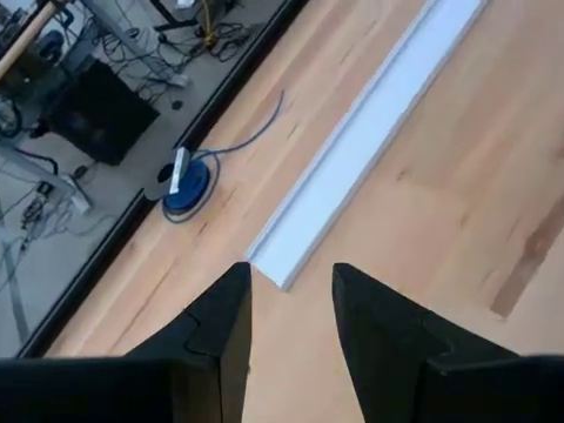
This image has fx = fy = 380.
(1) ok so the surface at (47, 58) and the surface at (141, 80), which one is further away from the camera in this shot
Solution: surface at (141, 80)
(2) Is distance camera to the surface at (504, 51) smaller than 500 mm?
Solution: Yes
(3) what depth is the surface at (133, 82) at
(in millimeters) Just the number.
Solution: 2682
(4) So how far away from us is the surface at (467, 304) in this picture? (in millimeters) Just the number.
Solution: 220
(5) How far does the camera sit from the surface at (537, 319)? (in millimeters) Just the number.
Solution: 200
